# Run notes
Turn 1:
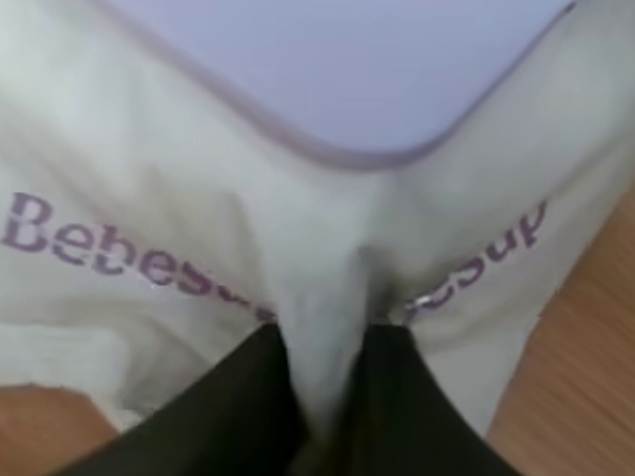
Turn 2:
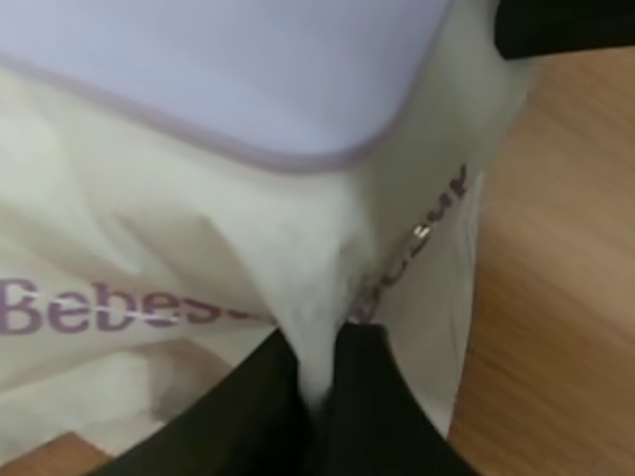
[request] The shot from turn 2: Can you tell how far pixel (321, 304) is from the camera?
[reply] 11 cm
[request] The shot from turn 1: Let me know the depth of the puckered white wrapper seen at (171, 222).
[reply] 11 cm
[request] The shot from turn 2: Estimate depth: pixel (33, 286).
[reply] 12 cm
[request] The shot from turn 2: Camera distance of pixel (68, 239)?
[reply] 11 cm
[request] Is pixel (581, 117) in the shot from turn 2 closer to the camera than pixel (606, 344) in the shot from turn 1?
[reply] no
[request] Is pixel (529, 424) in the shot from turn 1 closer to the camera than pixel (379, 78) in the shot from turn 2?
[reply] no
